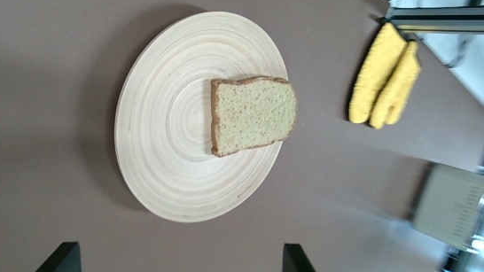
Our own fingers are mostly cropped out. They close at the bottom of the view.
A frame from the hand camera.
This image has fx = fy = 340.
<question>Measured only along the gripper's pointing direction, how far away from the fingertips is the plate near (169, 130) in metres? No need to be exact. Just the number.</question>
<answer>0.32</answer>
<question>Aligning with the plate near (169, 130). Lateral correction? Vertical correction in metres? No need to be exact. Just the number. Positive means right and down.</question>
<answer>(-0.04, -0.04)</answer>
